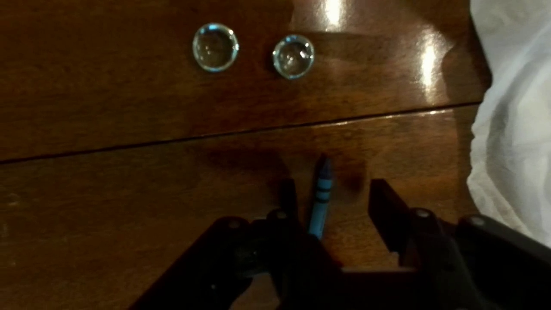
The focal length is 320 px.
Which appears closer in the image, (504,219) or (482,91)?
(482,91)

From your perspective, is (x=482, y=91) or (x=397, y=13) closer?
(x=397, y=13)

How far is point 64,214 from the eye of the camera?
151 mm

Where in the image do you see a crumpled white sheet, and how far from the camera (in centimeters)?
[516, 129], 16.0 centimeters

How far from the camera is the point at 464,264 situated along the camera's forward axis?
0.296 feet

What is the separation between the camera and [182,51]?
0.133 metres

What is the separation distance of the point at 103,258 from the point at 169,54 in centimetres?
10.9

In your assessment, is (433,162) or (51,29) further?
(433,162)

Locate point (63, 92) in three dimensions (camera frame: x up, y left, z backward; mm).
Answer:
(27, 89, -132)

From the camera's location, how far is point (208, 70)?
13.3cm

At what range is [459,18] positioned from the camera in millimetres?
146

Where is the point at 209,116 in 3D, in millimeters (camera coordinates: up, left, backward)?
(19, 31, -145)

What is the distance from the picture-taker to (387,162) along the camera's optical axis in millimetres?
168

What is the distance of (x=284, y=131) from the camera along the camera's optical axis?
0.153m

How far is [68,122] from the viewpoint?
0.136 m

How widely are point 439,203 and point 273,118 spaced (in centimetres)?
11.1

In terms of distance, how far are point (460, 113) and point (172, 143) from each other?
0.146 m

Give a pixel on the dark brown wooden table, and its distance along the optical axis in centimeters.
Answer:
(107, 107), 13.7 centimeters

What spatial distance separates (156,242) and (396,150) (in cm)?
13.5
